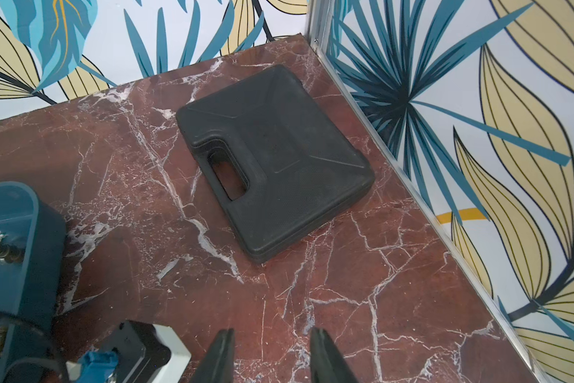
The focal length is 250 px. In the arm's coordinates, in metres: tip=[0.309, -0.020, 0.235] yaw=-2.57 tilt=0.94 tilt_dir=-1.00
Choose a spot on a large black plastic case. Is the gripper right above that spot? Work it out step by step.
Large black plastic case: pixel (258, 125)
Spot straight below the gripper: (271, 339)
Gap right in the picture ~ -0.018 m
Gap up in the picture ~ 0.241 m
Picture right, in the arm's axes = (cos(yaw), sin(yaw)) = (cos(-2.57), sin(-2.57)) = (-0.841, -0.541)
Picture up, in the arm's axes = (-sin(yaw), cos(yaw)) = (0.541, -0.841)
Move = gap right * picture right + gap up * picture up = -0.018 * (-0.841, -0.541) + 0.241 * (0.541, -0.841) = (0.146, -0.193) m
Goal = tip + move = (0.309, -0.020) + (0.146, -0.193) = (0.455, -0.213) m
Length of the move = sqrt(0.146**2 + (-0.193)**2) = 0.242 m
Lined up (within 0.02 m)? 0.242 >= 0.02, so no
